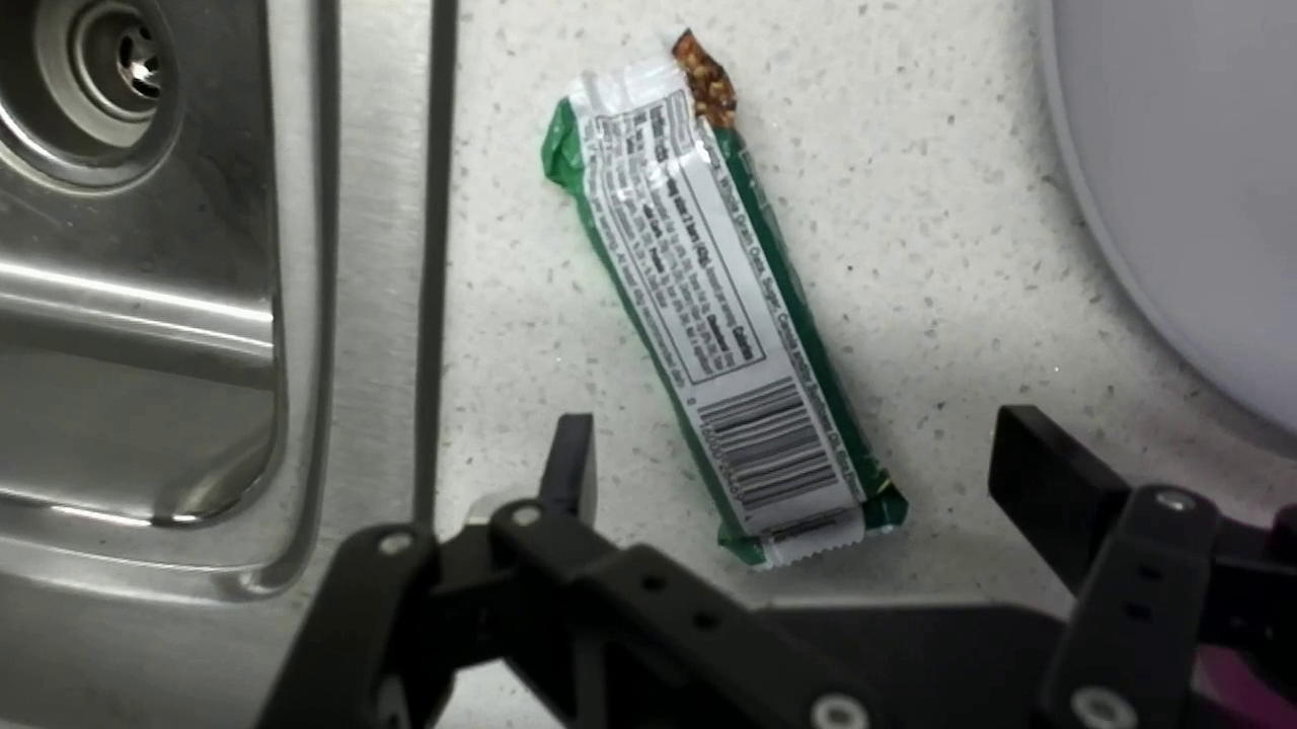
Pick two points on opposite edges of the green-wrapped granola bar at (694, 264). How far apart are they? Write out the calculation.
Real size ≈ 13.3 cm
Edges: (614, 72), (815, 551)
Size in pixels = √((815 − 614)² + (551 − 72)²) = 519 px
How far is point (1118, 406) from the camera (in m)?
0.194
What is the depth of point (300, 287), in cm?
20.9
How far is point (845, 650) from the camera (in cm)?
8.6
